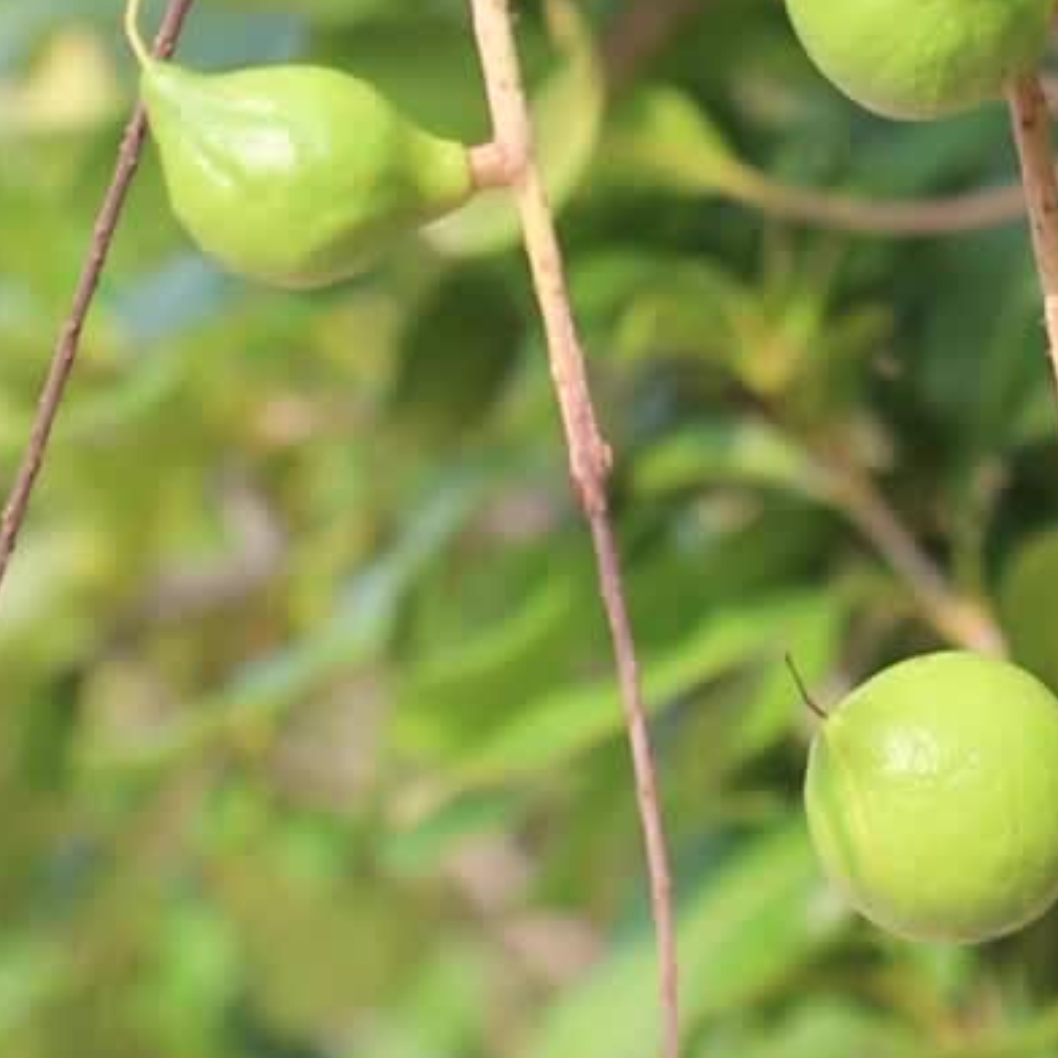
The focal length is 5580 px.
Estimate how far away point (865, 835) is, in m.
0.491
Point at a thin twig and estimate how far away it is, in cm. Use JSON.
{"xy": [530, 209], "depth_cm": 49.8}
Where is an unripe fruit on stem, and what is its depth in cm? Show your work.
Location: (295, 165)
Opposite edges: (149, 128), (454, 209)
Apparent span = sqrt((454 - 149)^2 + (209 - 128)^2) = 316 px
Physical span: about 2.9 cm
Distance = focal length * physical span / apparent span = 5580 * 2.9 / 316 = 51.2 cm
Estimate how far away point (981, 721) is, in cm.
48.8
